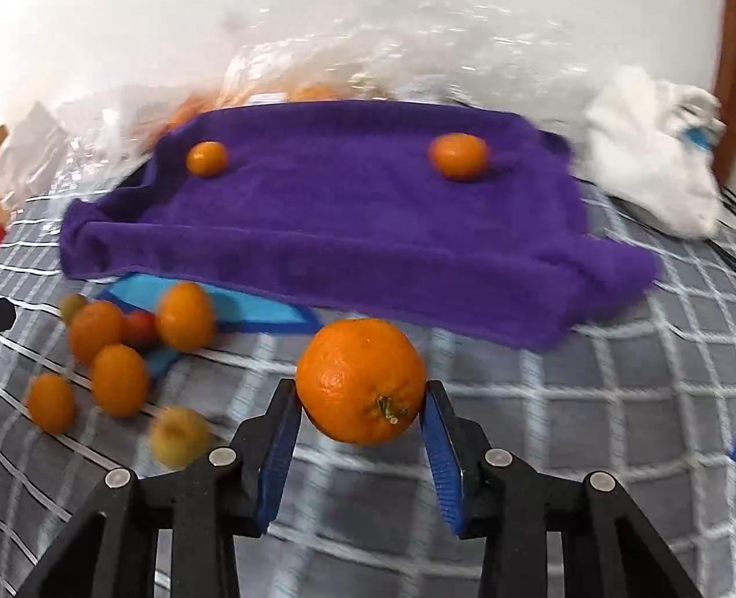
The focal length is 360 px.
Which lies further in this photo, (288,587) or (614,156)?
(614,156)

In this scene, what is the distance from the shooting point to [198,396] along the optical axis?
6.02 inches

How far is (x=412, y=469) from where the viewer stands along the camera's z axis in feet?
0.417

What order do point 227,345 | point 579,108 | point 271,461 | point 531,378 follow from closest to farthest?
point 271,461, point 531,378, point 227,345, point 579,108

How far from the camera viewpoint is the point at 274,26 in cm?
33.0

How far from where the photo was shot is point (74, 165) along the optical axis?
1.022 feet

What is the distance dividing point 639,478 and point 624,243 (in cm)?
11.1

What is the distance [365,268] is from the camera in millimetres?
163

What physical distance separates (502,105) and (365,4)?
20.3 cm

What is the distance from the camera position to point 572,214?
0.185 m

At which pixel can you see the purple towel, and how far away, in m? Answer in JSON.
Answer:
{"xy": [353, 218], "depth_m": 0.227}

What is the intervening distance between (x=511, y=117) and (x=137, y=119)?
1.349 ft

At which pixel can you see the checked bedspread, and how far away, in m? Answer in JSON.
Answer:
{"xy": [614, 397], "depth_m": 0.134}

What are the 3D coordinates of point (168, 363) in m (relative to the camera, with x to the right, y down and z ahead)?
(-0.105, 0.034, 0.166)

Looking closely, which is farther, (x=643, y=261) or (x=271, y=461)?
(x=643, y=261)

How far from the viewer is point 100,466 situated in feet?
0.406

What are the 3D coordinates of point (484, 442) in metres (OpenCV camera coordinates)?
(0.029, 0.035, 0.079)

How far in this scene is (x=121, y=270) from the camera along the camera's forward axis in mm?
212

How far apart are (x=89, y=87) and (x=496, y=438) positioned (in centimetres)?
79.3
